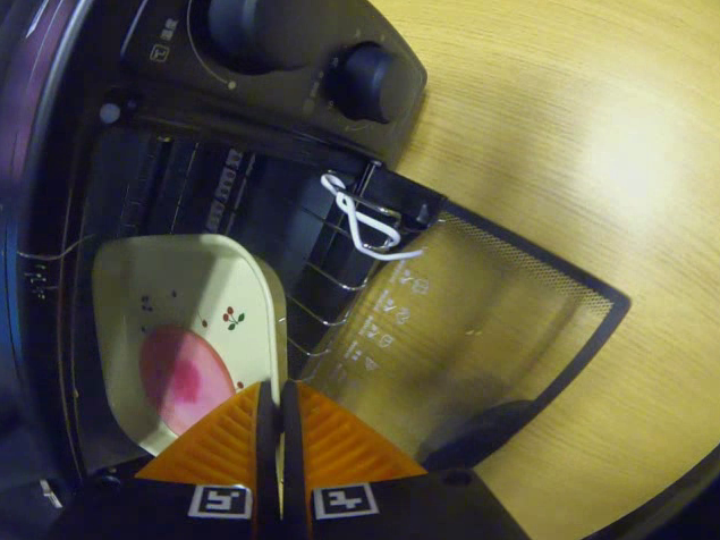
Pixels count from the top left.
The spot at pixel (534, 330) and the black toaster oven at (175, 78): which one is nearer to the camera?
The black toaster oven at (175, 78)
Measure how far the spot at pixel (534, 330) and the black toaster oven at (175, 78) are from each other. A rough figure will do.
22cm
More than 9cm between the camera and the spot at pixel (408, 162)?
Yes
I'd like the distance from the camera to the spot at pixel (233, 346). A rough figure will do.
16cm
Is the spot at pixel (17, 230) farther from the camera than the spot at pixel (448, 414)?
No
